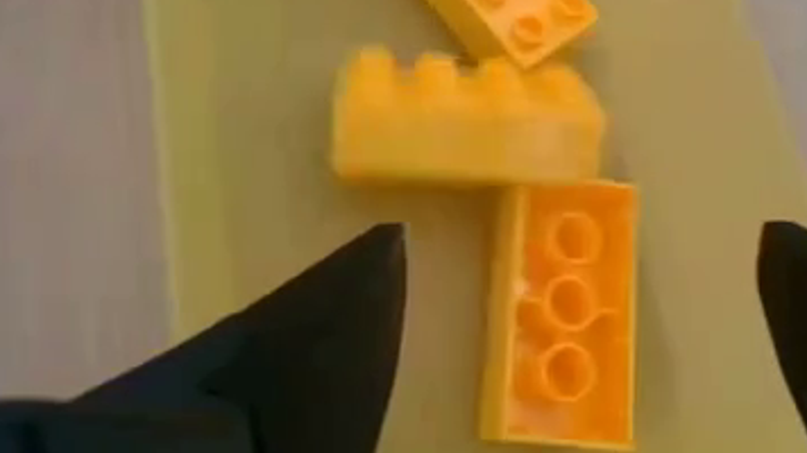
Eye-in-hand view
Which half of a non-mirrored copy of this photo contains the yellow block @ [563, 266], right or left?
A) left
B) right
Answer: B) right
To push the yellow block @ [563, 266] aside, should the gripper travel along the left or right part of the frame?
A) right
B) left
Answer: A) right
